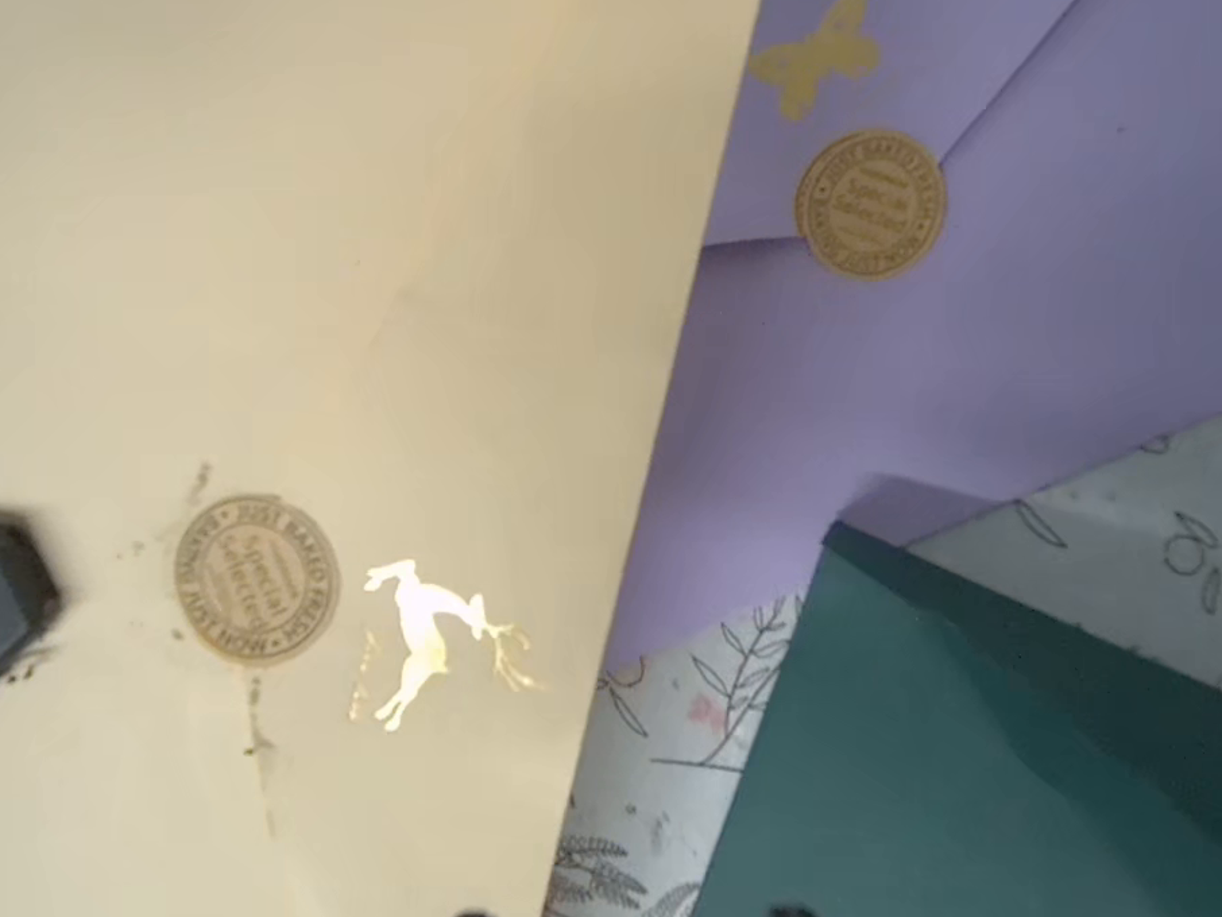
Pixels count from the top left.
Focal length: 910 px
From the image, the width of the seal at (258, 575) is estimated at 25 millimeters.
